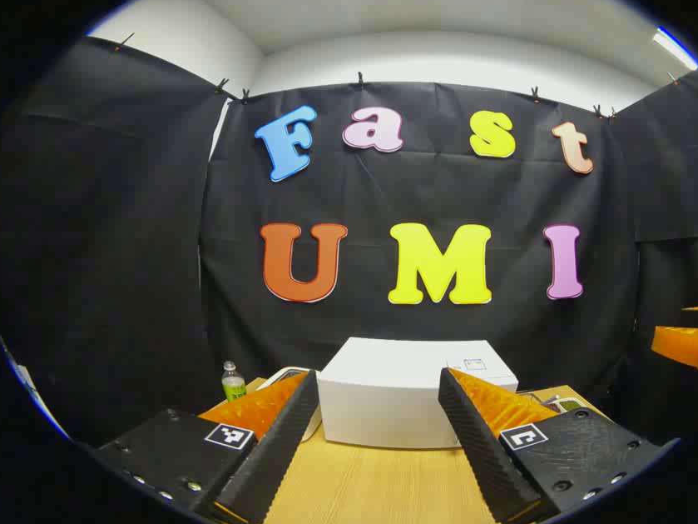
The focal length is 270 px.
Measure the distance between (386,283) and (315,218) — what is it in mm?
337

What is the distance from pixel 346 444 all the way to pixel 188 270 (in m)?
0.788

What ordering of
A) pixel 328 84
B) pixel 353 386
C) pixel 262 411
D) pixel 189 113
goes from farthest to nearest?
1. pixel 328 84
2. pixel 189 113
3. pixel 353 386
4. pixel 262 411

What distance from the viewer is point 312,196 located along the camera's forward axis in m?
0.881

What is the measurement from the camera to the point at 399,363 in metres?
0.522

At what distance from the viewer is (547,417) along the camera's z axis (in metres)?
0.067

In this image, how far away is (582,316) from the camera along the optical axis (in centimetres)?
65.3

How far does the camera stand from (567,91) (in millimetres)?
730

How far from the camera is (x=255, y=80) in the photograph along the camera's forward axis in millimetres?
1120

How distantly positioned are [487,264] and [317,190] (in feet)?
2.097

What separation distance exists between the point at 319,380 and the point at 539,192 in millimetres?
942

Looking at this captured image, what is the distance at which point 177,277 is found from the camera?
78.8cm

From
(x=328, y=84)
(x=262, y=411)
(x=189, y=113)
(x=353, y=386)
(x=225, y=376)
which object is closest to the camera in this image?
(x=262, y=411)

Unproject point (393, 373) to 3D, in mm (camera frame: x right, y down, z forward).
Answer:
(82, 251, 478)

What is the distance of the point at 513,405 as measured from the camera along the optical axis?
85mm

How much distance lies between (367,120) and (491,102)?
1.726 feet

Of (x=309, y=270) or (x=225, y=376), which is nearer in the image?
(x=225, y=376)

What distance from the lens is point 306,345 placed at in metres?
0.851

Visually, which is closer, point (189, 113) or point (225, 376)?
point (225, 376)

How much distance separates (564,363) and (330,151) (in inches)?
48.77

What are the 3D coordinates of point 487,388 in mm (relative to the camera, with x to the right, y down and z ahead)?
(67, 74, 106)

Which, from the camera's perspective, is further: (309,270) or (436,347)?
(309,270)

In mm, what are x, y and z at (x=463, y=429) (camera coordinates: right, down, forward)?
(47, 85, 88)
